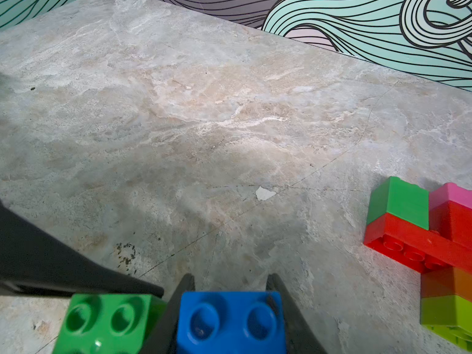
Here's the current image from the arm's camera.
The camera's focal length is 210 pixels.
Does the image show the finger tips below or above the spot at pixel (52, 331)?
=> above
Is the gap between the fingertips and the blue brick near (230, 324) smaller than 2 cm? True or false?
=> false
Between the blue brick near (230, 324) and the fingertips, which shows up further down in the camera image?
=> the blue brick near (230, 324)
